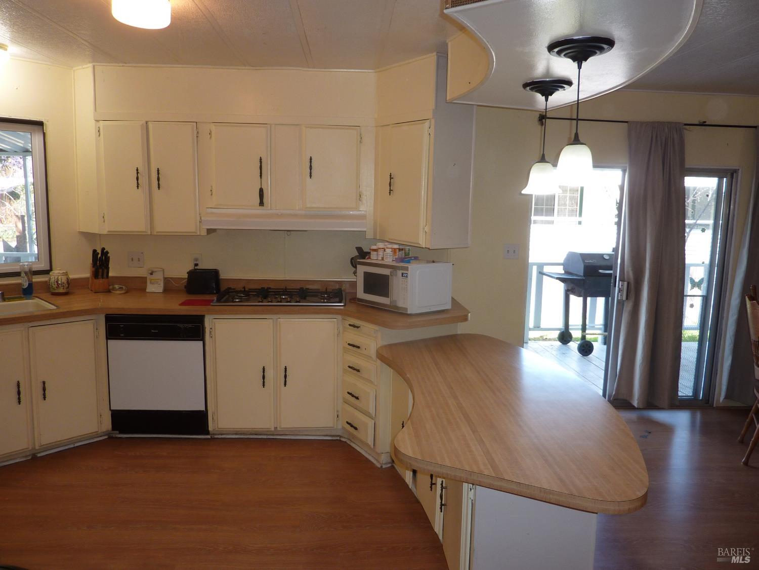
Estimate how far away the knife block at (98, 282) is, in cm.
409.2
